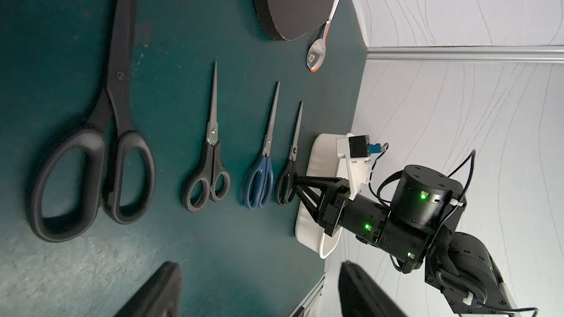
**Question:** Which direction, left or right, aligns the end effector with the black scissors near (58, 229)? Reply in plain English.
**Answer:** Left, that's it.

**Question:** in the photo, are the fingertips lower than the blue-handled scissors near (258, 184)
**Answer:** Yes.

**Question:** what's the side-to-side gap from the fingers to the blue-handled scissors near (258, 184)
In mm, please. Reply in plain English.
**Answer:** Estimate: 3 mm left.

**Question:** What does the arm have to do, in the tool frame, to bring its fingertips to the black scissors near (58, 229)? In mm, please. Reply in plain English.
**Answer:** Move 123 mm left, 20 mm down and 43 mm forward.

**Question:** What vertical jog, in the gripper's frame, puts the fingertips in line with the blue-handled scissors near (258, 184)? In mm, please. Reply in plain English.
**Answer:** Shift 104 mm down.

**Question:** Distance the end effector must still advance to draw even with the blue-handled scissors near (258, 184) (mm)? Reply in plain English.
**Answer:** The blue-handled scissors near (258, 184): 201 mm.

